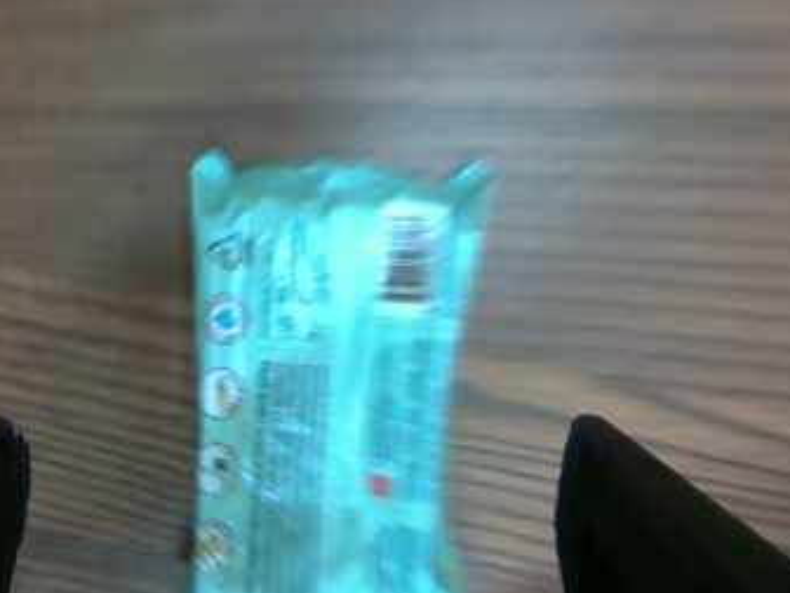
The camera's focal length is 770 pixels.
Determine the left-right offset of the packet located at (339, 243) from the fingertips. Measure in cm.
Right: 1.6 cm
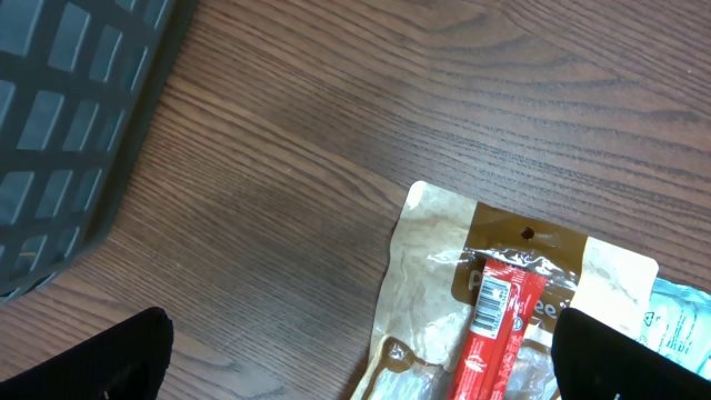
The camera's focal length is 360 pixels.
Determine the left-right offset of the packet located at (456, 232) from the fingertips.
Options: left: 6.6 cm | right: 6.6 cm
right: 6.6 cm
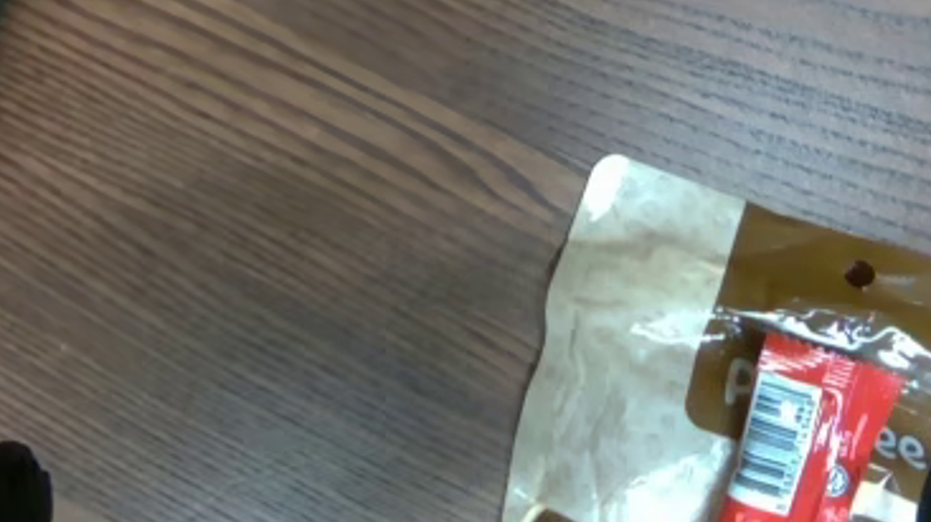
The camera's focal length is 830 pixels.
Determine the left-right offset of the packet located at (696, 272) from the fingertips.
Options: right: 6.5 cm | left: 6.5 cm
right: 6.5 cm
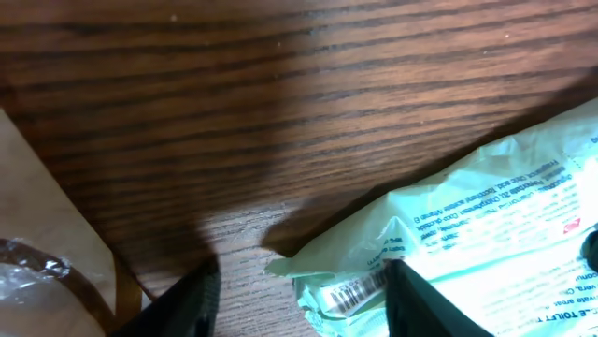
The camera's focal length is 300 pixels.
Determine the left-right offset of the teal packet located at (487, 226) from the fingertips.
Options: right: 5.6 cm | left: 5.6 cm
right: 5.6 cm
